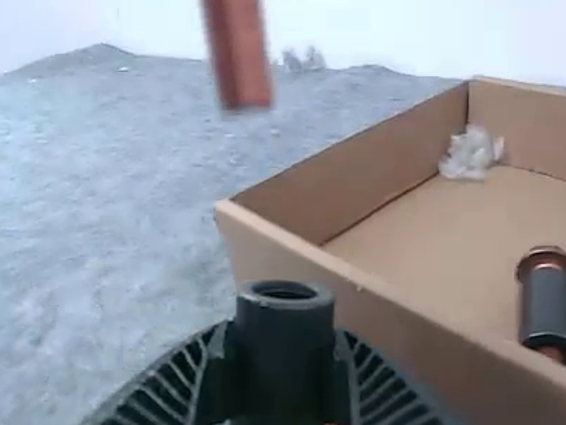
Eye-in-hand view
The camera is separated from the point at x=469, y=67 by 17 in.
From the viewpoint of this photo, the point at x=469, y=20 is 17 in away.
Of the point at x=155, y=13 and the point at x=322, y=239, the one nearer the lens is the point at x=322, y=239.
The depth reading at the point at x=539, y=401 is 5 in.
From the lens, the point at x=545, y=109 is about 11 in away.
